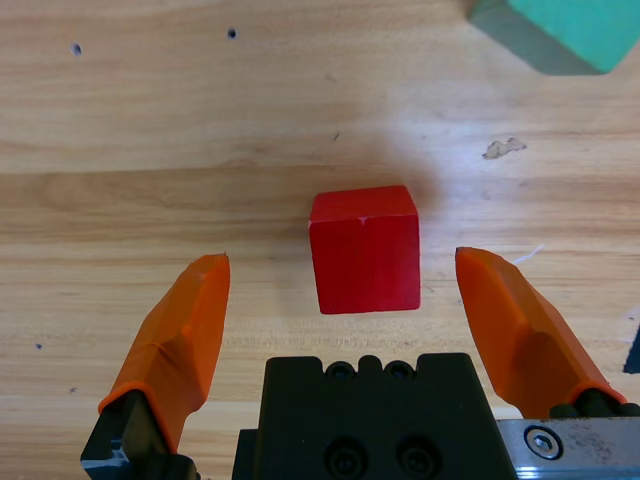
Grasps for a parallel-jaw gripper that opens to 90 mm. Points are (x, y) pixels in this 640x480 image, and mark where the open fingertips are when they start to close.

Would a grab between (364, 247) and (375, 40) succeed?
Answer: No

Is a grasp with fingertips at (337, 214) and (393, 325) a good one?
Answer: No

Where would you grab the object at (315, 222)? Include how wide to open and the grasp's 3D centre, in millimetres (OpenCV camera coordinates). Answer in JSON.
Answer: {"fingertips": [[294, 242], [435, 231]], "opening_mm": 62, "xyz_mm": [20, -3, 173]}

